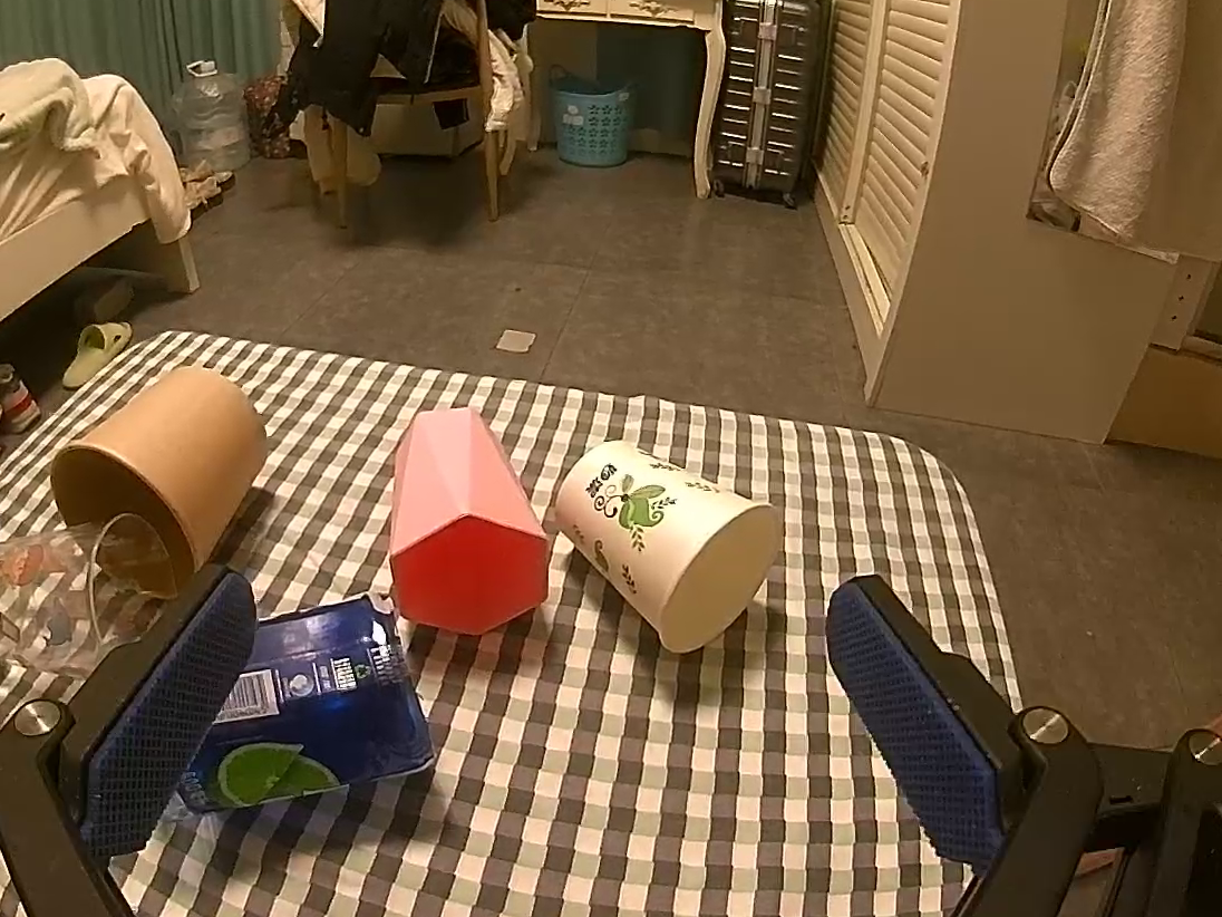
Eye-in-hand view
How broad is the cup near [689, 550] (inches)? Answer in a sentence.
Edge to edge, the cup near [689, 550] spans 2.3 in.
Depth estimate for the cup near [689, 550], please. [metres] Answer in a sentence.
In camera coordinates, the cup near [689, 550] has a depth of 0.245 m.
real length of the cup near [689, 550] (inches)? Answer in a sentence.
The overall length of the cup near [689, 550] works out to 3.8 in.
